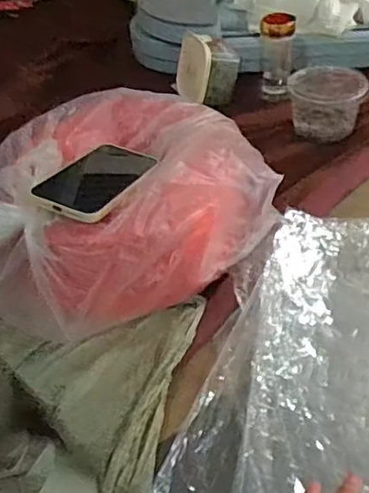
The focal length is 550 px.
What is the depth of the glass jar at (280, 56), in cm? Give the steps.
Opposite edges: (277, 12), (277, 100)
Actual size ≈ 14.9 cm
Size in pixels = 100 − 12 = 88 px
Depth = focal length × actual size ÷ size in pixels = 550 × 14.9 ÷ 88 = 93.1 cm
